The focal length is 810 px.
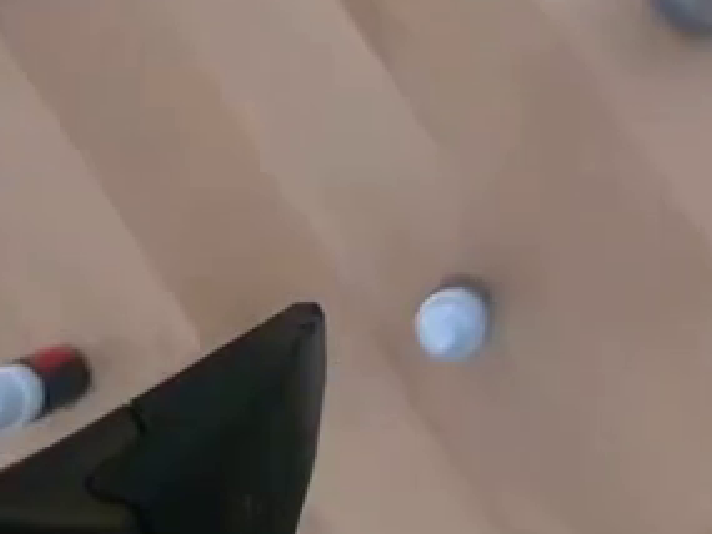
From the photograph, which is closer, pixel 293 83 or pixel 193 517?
pixel 193 517

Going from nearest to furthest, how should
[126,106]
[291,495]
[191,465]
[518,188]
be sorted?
1. [191,465]
2. [291,495]
3. [518,188]
4. [126,106]

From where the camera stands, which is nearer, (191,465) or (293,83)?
(191,465)

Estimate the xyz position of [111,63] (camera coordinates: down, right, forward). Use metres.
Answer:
(-0.061, -0.072, 0.251)

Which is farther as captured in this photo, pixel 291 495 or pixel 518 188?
pixel 518 188

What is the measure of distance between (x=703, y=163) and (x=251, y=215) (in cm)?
13.0

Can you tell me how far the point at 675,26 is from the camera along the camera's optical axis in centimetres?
21.2

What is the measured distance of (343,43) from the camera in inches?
9.21

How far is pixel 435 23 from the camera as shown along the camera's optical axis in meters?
0.23

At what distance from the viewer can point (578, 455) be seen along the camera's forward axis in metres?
0.23

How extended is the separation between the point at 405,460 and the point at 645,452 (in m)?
0.07

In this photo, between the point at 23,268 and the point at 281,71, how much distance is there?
0.10 metres

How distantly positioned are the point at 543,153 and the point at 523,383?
66 mm

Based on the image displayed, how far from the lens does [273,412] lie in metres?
0.09

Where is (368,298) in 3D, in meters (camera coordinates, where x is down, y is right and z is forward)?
(0.009, 0.004, 0.238)

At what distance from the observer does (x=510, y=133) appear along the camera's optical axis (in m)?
0.23

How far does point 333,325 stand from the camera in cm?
24.1

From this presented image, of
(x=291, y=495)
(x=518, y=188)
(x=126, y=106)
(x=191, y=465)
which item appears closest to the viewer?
(x=191, y=465)

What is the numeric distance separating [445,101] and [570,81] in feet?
0.12

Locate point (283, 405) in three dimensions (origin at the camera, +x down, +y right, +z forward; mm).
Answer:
(15, -7, 89)

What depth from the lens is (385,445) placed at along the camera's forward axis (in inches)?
9.47

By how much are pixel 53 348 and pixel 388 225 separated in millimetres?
109

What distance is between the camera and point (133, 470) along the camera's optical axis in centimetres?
6.7
